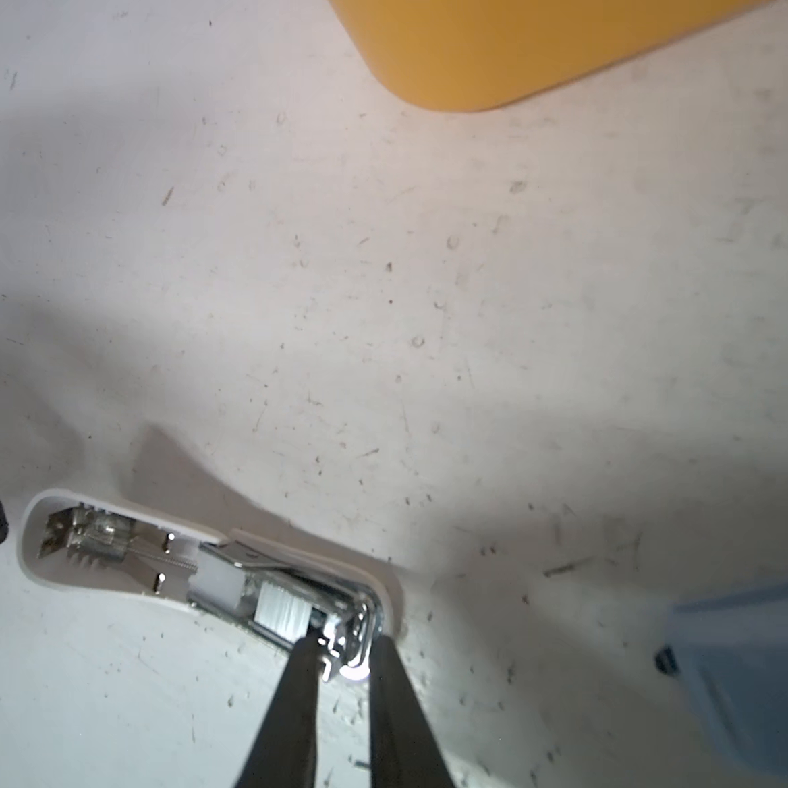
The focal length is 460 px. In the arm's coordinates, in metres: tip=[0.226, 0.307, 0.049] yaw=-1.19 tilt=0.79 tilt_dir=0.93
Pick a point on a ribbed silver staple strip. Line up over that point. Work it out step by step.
Ribbed silver staple strip: at (282, 606)
Where the gripper would land: (394, 617)
Error right in the picture ~ -0.027 m
Error up in the picture ~ 0.002 m
Picture right, in the arm's axes = (cos(yaw), sin(yaw)) = (cos(-1.19), sin(-1.19)) = (0.372, -0.928)
Picture up, in the arm's axes = (-sin(yaw), cos(yaw)) = (0.928, 0.372)
Move = error right * picture right + error up * picture up = -0.027 * (0.372, -0.928) + 0.002 * (0.928, 0.372) = (-0.008, 0.026) m
Target = tip + move = (0.226, 0.307) + (-0.008, 0.026) = (0.218, 0.333) m
Length of the move = sqrt((-0.008)**2 + 0.026**2) = 0.027 m
Lined up to begin with (within 0.02 m)? 0.027 >= 0.02, so no
